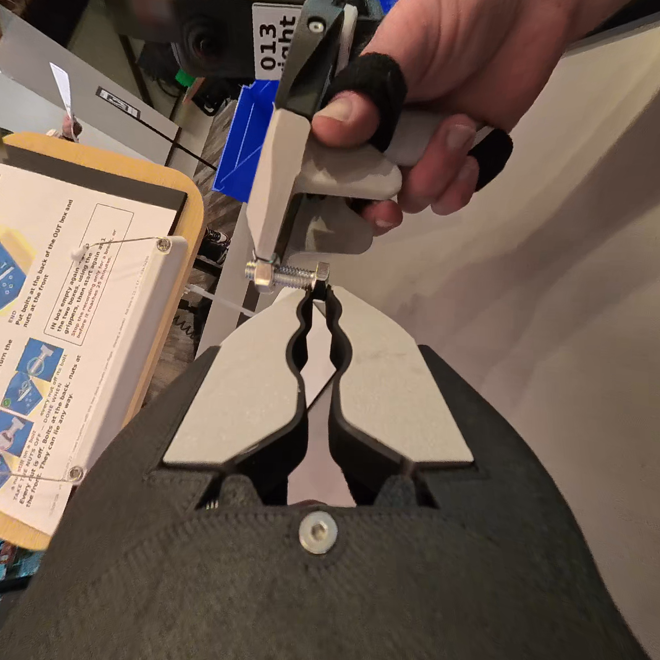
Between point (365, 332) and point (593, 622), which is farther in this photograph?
point (365, 332)

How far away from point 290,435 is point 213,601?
0.031m

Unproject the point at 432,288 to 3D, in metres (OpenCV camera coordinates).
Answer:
(0.086, -0.037, 0.264)

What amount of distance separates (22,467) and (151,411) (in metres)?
0.291

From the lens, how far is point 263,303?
1.510 ft

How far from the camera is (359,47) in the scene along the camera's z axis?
15.5 cm

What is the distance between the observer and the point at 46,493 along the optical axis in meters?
0.246

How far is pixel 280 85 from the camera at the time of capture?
0.113m

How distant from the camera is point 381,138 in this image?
12.9 centimetres

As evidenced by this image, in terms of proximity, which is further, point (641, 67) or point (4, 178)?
point (4, 178)

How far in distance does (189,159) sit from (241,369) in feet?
18.106

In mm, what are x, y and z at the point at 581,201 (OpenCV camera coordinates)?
(163, -85, 203)

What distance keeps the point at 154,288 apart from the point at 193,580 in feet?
0.808

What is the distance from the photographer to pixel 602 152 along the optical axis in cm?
20.2

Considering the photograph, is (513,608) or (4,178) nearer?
(513,608)

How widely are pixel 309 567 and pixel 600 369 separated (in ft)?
0.658

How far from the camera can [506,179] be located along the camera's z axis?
9.59 inches

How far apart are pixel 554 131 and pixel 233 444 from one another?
0.982 ft

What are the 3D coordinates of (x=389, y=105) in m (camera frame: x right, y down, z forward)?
(0.023, -0.089, 0.119)

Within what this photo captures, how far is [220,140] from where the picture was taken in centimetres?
387.8

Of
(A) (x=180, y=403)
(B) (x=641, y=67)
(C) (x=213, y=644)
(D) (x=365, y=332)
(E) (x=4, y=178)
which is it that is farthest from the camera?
(E) (x=4, y=178)

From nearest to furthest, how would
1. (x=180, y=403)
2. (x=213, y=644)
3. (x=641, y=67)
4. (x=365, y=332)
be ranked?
(x=213, y=644), (x=180, y=403), (x=365, y=332), (x=641, y=67)

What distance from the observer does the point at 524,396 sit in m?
0.198
